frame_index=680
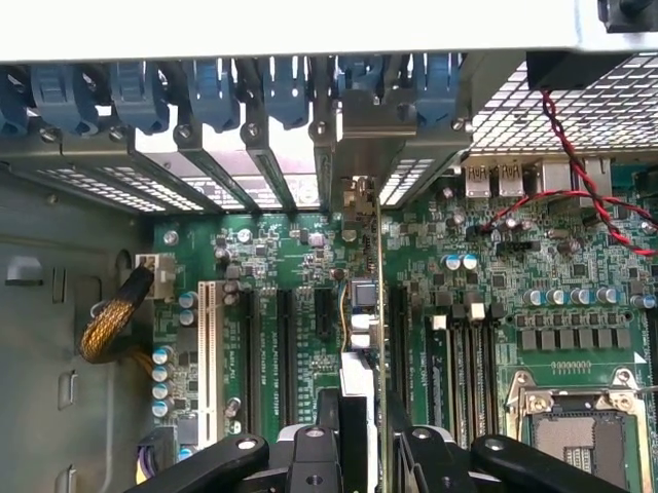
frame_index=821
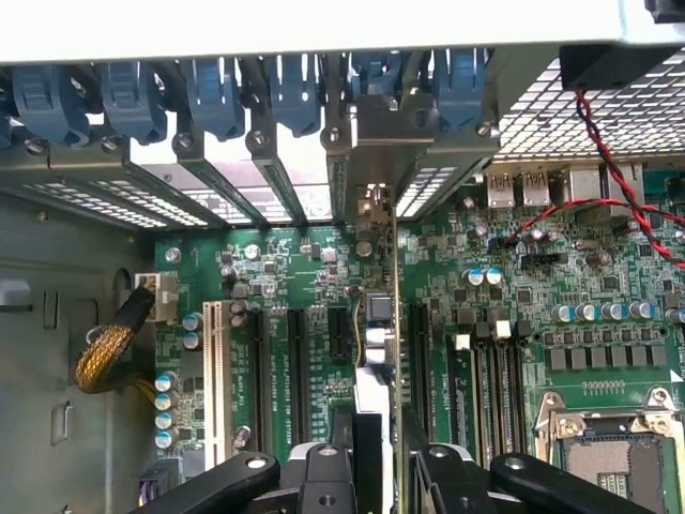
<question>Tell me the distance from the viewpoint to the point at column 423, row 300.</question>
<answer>It's 22.0 centimetres away.</answer>
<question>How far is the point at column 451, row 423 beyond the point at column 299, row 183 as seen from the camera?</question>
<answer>Roughly 6.4 centimetres.</answer>
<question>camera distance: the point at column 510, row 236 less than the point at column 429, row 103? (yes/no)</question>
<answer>No.</answer>
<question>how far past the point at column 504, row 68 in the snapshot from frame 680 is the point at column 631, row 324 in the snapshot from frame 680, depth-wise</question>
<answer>Approximately 10.7 centimetres.</answer>
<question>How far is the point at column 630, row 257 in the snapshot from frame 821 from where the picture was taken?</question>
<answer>The point at column 630, row 257 in the snapshot from frame 821 sits about 22.1 centimetres away.</answer>
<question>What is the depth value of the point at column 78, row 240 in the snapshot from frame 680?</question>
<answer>Approximately 17.3 centimetres.</answer>
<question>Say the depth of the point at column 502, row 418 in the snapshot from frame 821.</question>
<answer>About 21.3 centimetres from the camera.</answer>
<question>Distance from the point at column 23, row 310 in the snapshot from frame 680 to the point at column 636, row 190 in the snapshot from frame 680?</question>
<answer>Roughly 30.1 centimetres.</answer>
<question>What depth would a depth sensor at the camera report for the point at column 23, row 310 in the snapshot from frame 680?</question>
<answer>It's 14.0 centimetres away.</answer>
